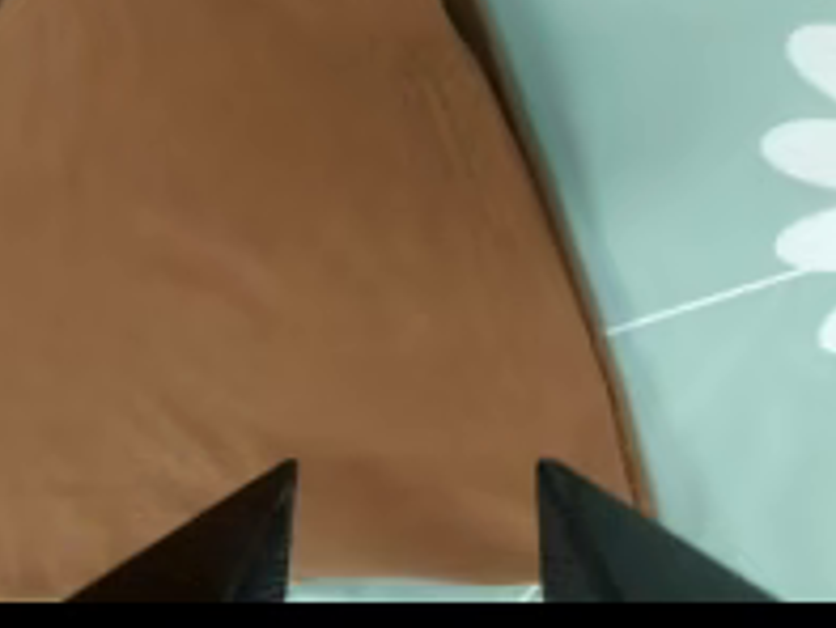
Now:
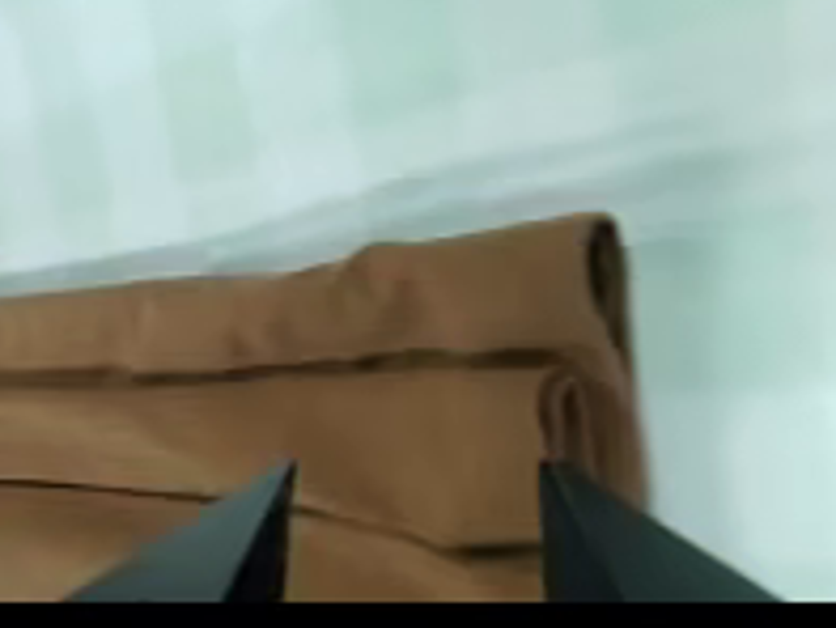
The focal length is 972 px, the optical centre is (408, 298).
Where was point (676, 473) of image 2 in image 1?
out of view
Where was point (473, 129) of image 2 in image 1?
out of view
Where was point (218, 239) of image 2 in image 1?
out of view
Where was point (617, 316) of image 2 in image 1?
out of view
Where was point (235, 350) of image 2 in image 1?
out of view
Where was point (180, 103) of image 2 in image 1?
out of view
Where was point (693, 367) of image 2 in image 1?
out of view
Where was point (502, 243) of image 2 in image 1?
out of view
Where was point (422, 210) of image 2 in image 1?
out of view
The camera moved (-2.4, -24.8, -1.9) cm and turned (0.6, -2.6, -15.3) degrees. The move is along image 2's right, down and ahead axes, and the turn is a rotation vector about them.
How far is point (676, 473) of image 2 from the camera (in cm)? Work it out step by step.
Same point in image 1: out of view, so can't triangulate
Depth by eye ≈ 22.8 cm
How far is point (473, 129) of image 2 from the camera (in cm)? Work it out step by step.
Same point in image 1: out of view, so can't triangulate
Depth by eye ≈ 24.4 cm
